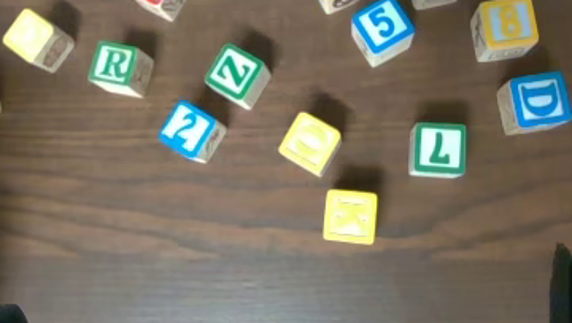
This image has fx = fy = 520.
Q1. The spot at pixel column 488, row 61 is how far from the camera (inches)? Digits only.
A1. 13.5

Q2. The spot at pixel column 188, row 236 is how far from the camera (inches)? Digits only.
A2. 14.0

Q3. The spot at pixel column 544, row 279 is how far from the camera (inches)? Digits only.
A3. 12.8

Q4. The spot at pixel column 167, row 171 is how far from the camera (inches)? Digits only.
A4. 14.3

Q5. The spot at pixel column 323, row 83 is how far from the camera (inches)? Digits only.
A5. 13.9

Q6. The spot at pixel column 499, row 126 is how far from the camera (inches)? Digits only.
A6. 13.3

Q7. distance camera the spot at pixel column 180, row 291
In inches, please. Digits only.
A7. 13.9

